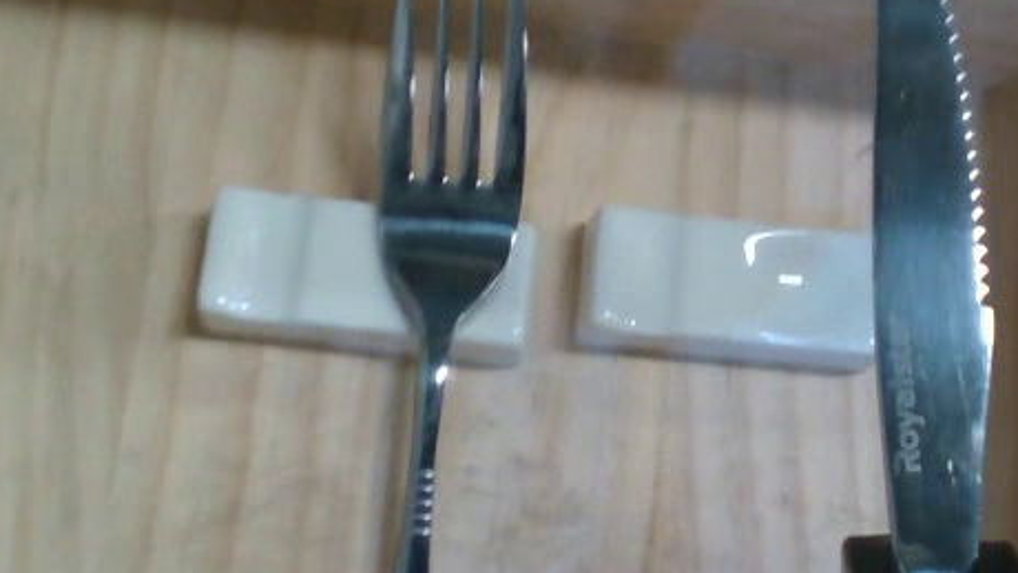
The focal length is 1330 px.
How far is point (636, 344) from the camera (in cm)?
33.2
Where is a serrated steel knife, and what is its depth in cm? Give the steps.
Position in the image: (926, 290)
Opposite edges: (875, 224), (981, 221)
Size in the image = √((981 − 875)² + (224 − 221)²) = 106 px
True size ≈ 1.4 cm
Depth = focal length × true size ÷ size in the image = 1330 × 1.4 ÷ 106 = 17.6 cm
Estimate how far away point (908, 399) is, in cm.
17.8
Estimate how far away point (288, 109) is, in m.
0.34
